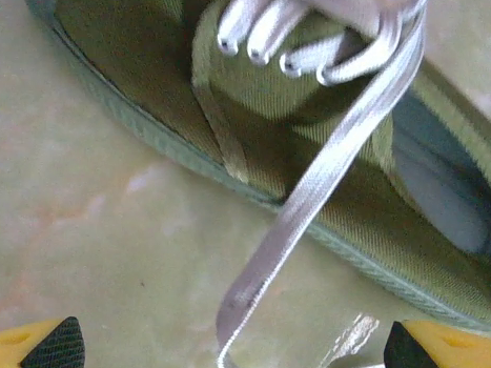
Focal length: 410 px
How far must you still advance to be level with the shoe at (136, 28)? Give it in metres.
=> I'd say 0.08 metres.
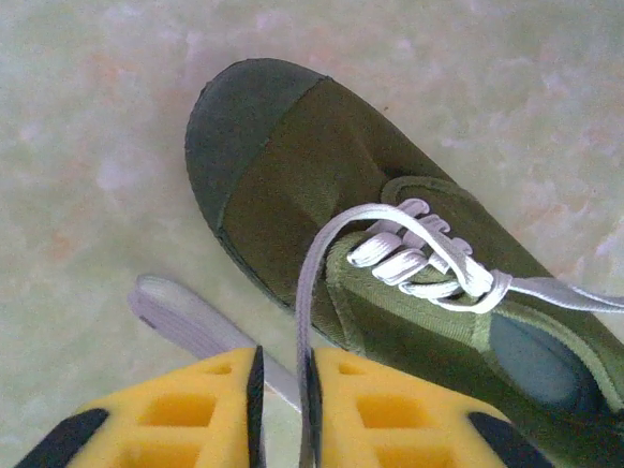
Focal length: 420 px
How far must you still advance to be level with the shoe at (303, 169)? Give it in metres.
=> I'd say 0.10 metres.
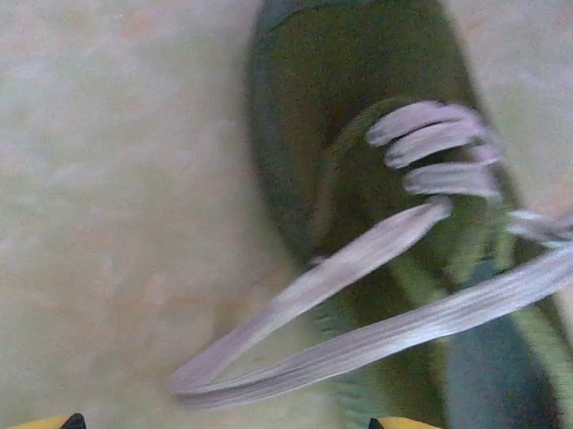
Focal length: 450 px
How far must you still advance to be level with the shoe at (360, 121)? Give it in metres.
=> I'd say 0.10 metres.
